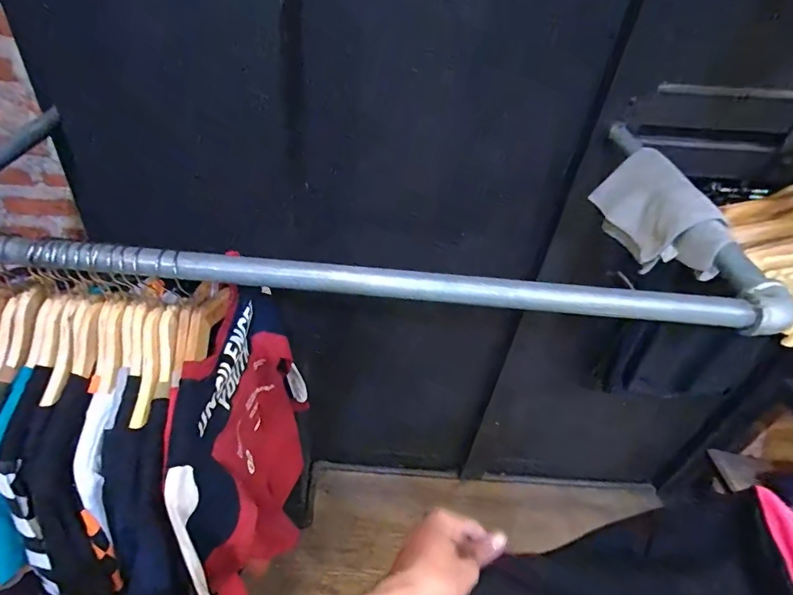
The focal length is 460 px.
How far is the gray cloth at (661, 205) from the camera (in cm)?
64.0
